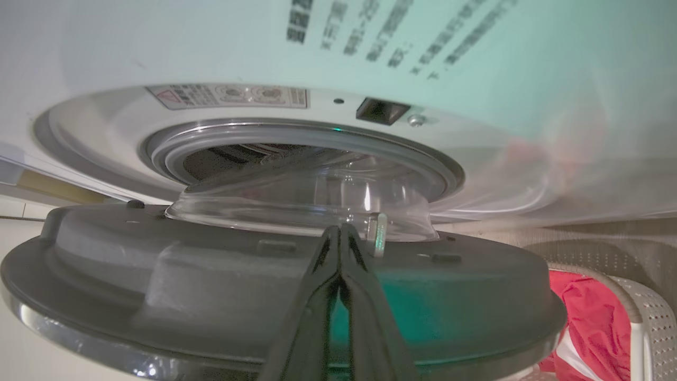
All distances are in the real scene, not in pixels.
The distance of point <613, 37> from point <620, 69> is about 2cm.
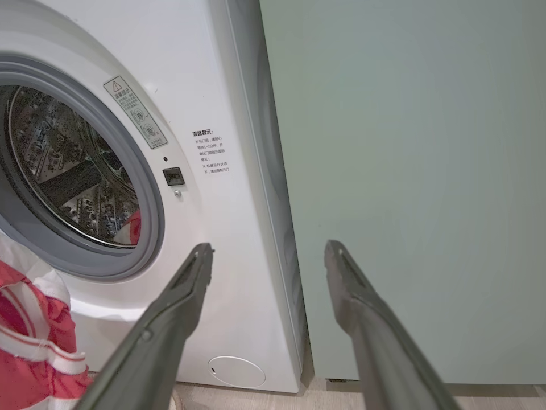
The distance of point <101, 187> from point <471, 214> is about 76cm.
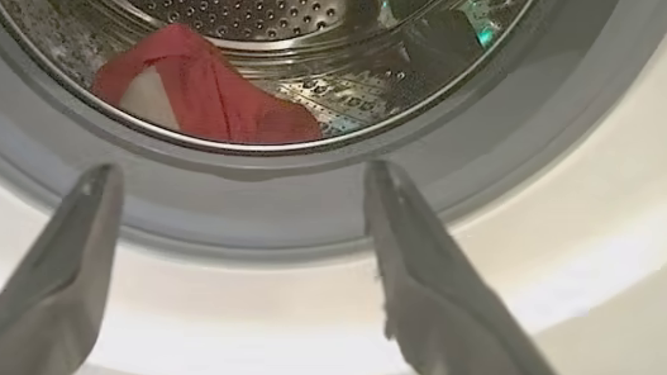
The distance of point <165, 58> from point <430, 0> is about 29cm.
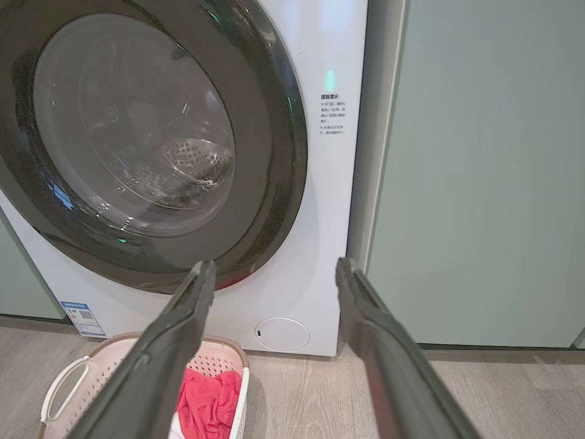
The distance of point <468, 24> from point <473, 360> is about 65cm.
